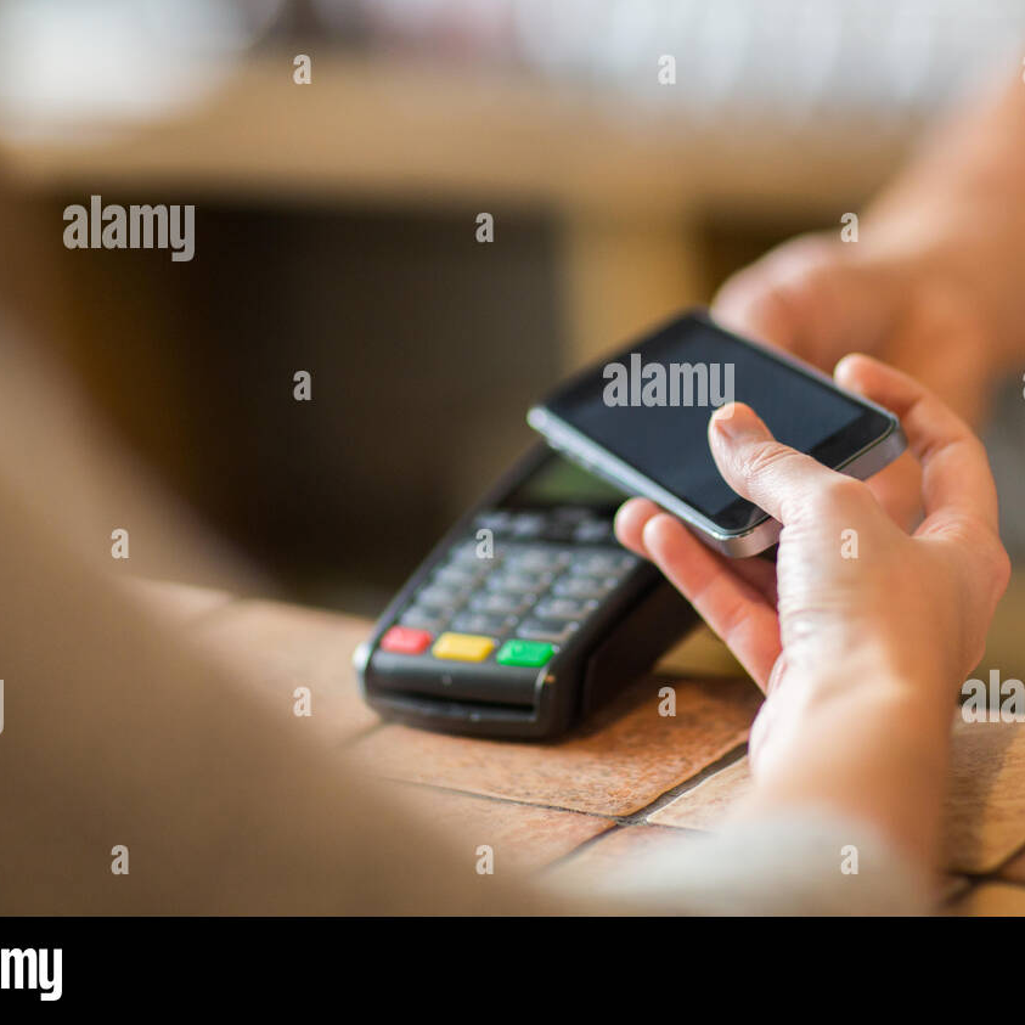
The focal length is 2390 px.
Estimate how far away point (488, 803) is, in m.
0.745
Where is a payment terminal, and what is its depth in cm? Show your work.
Location: (521, 613)
Endpoints: (378, 710), (625, 550)
Apparent span = sqrt((625 - 378)**2 + (710 - 550)**2) = 294 px
Physical span ~ 10.1 cm
Depth = focal length * physical span / apparent span = 2390 * 10.1 / 294 = 82.1 cm
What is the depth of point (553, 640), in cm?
79.7
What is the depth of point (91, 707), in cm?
54.6
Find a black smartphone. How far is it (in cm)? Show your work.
Location: (675, 409)
Endpoints: (530, 411), (904, 437)
Apparent span = sqrt((904 - 530)**2 + (437 - 411)**2) = 375 px
Physical span ~ 12.8 cm
Depth = focal length * physical span / apparent span = 2390 * 12.8 / 375 = 81.6 cm
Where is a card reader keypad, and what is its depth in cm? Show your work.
Location: (512, 590)
Endpoints: (383, 647), (617, 546)
Apparent span = sqrt((617 - 383)**2 + (647 - 546)**2) = 255 px
Physical span ~ 8.8 cm
Depth = focal length * physical span / apparent span = 2390 * 8.8 / 255 = 82.5 cm
